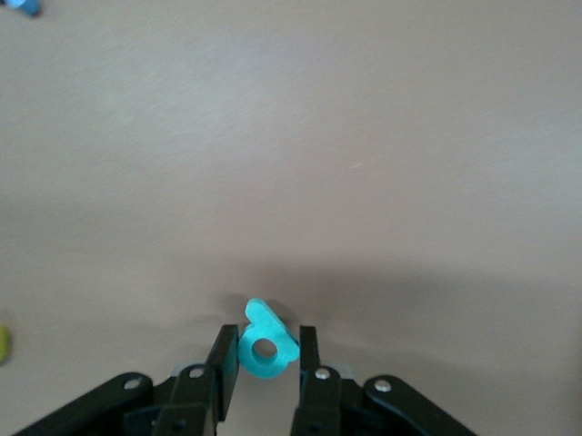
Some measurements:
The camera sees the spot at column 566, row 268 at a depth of 16.8 cm.
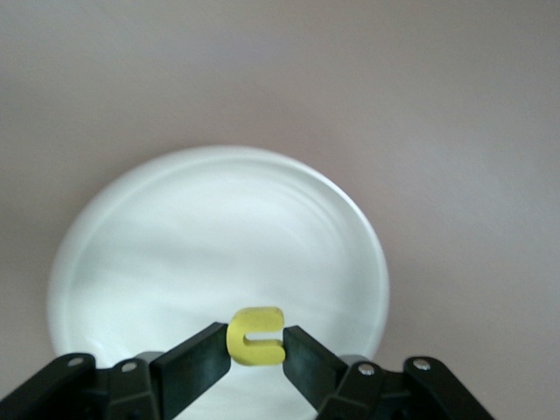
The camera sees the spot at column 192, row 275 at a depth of 21.8 cm.
